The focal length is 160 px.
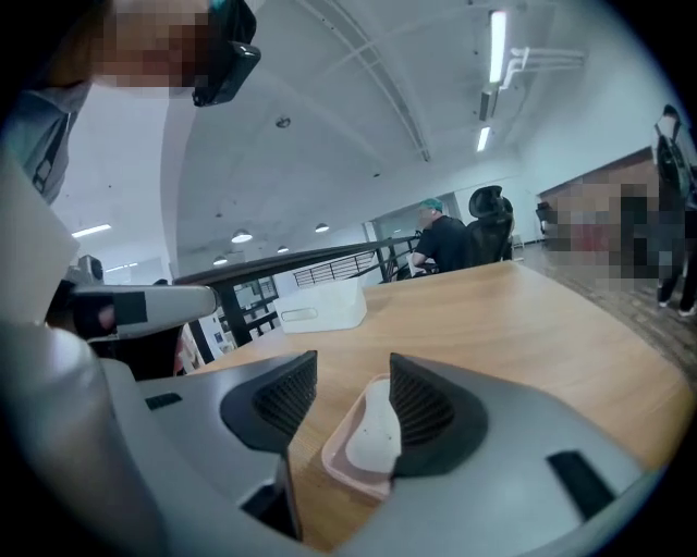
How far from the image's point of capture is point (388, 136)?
10.538 ft

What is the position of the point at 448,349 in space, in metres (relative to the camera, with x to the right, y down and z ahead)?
(0.142, 0.108, 0.209)

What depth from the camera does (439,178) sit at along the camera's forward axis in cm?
447.6

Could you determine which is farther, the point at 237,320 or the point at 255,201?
the point at 255,201

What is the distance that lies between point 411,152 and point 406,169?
77.6 centimetres

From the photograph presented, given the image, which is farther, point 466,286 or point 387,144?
point 387,144

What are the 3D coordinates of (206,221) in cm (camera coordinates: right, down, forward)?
(-442.5, -168.0, 396.2)

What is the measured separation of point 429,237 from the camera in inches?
47.88

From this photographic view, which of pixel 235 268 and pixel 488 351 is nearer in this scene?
pixel 488 351

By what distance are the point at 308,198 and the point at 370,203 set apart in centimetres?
226.2

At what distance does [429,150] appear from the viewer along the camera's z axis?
3.843 meters

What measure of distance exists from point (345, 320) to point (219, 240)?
7076 mm

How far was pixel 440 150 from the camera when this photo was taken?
12.782 ft

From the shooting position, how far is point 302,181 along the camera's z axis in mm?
4281

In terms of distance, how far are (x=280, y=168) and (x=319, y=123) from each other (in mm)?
1508

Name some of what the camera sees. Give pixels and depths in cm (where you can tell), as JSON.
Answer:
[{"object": "white box", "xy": [321, 307], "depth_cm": 43.0}, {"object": "shallow pink soap dish", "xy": [340, 465]}]

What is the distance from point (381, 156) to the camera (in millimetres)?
4009

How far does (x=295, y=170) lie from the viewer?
3.690 meters
